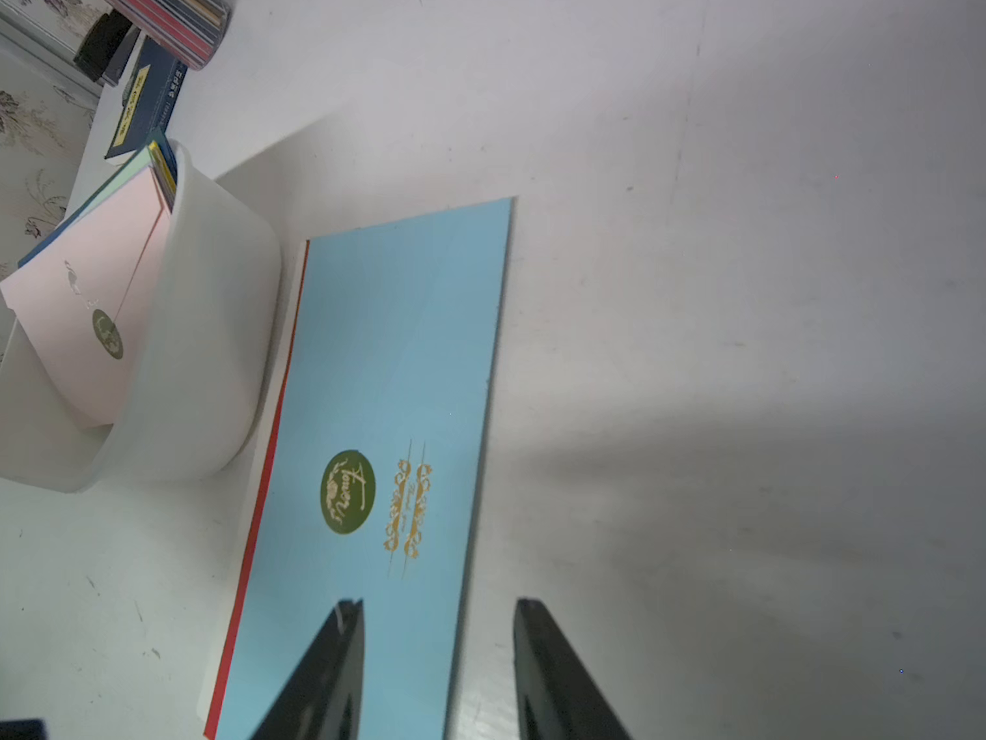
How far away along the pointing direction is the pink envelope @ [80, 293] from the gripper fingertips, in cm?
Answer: 19.3 cm
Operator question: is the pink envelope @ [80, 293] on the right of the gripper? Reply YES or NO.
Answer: NO
